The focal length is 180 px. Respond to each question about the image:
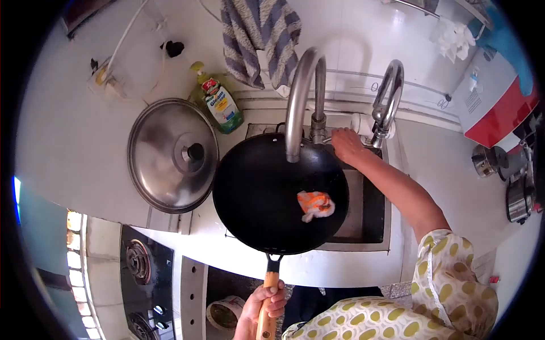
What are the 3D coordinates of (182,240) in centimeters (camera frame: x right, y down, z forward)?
(-35.0, 26.6, 50.1)

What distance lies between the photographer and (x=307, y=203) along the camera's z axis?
1.675 feet

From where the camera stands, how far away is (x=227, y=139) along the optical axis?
60.1 cm

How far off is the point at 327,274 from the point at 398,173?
0.330 meters

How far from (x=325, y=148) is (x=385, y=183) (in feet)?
0.772

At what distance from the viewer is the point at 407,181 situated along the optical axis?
26.4 cm

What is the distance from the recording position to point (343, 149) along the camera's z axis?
1.276 feet

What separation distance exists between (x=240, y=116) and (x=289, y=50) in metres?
0.406

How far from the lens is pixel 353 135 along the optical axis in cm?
40.1

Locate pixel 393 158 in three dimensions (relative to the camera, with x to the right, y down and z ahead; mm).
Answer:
(377, -24, 509)

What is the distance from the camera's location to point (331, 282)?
1.308ft

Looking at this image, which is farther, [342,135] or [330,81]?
[330,81]

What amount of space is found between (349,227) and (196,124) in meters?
0.641

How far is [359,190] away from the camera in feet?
2.154

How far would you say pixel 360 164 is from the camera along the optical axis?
354mm

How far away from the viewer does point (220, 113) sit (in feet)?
1.727

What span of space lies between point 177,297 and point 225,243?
1.100 ft

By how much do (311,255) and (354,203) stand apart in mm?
302

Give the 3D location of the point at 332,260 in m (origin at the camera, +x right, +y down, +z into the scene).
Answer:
(0.141, 0.269, 0.425)
